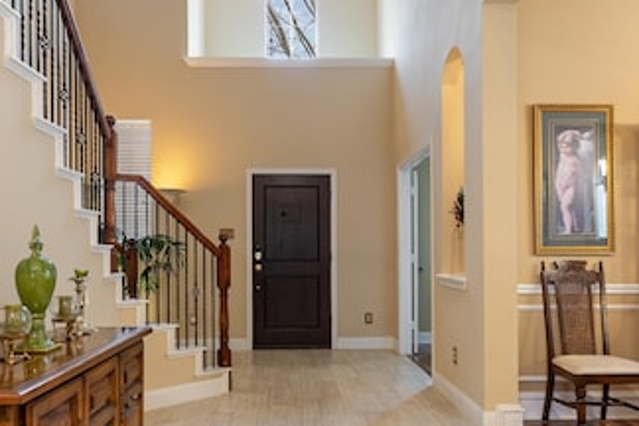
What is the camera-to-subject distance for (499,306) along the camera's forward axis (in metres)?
3.86

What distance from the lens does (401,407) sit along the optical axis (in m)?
4.54

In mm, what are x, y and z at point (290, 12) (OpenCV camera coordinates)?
(-378, -2623, 8491)

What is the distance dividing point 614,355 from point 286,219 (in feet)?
13.1

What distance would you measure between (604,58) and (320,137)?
3548mm

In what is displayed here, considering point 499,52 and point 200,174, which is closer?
point 499,52

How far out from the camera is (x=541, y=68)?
4.53 meters

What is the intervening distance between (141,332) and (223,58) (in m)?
5.18

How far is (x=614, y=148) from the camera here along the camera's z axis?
14.7 feet

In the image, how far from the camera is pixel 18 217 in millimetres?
2841

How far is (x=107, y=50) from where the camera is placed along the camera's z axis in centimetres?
735

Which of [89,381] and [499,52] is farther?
[499,52]

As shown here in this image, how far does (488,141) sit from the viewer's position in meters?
3.93

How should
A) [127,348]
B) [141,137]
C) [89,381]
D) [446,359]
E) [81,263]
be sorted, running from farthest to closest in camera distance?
[141,137] > [446,359] > [81,263] > [127,348] > [89,381]

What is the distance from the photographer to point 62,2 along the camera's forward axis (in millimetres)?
3823

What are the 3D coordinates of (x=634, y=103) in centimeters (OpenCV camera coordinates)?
(222, -76, 450)

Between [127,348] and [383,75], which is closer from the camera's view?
[127,348]

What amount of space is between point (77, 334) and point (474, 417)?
262 cm

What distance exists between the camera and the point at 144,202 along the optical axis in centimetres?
637

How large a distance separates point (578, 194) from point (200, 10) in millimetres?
5574

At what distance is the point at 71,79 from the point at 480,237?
111 inches

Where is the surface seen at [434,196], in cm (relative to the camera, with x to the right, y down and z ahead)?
(95, -13, 521)

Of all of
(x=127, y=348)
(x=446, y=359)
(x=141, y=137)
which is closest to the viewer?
(x=127, y=348)
